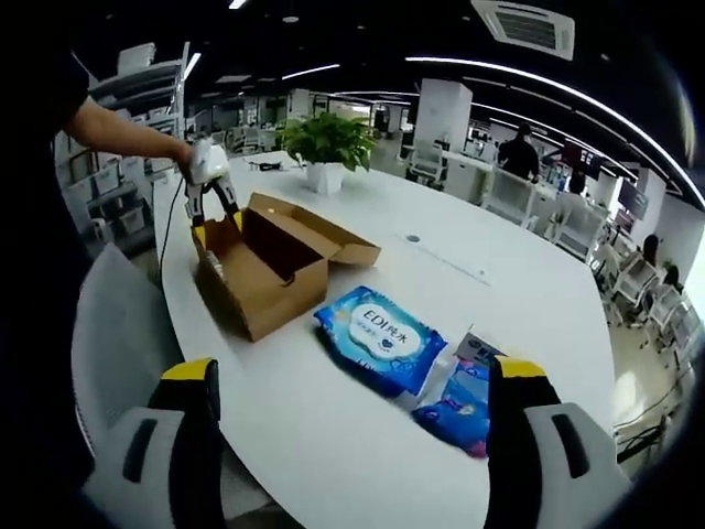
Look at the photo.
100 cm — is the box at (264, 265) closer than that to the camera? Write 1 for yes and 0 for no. 1
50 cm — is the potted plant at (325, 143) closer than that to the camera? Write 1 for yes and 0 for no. 0
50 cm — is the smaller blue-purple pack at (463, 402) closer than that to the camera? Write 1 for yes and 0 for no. 1
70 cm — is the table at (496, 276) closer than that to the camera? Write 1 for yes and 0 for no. 1
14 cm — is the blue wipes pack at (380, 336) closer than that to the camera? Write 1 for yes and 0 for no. 0
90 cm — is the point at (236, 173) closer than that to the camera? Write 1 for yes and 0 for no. 0
